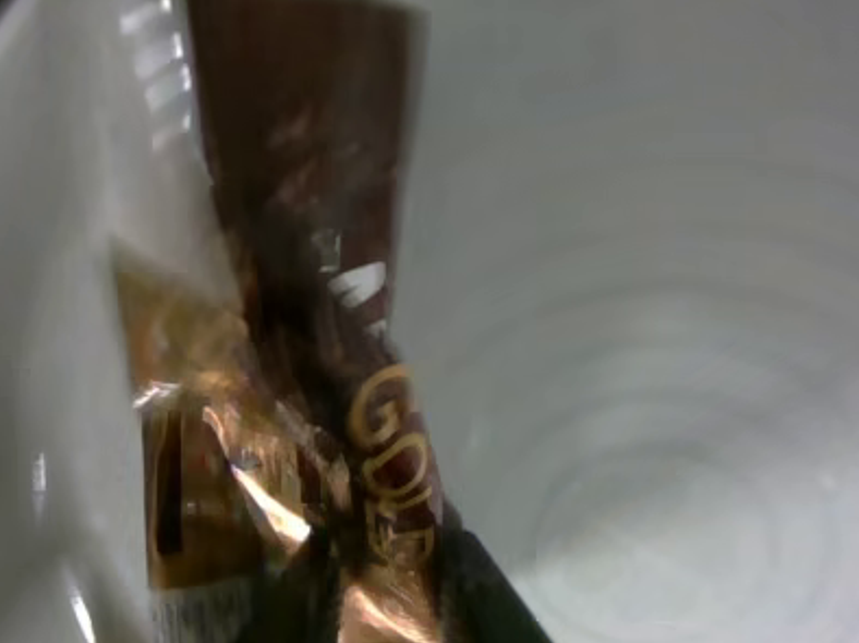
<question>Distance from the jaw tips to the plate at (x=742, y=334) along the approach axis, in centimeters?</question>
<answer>The plate at (x=742, y=334) is 1.5 centimeters ahead.</answer>
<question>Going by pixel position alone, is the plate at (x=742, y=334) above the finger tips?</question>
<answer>Yes.</answer>
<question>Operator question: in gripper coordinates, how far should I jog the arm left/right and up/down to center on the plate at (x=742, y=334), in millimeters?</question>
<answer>The gripper should go 48 millimeters to the right and 28 millimeters up.</answer>
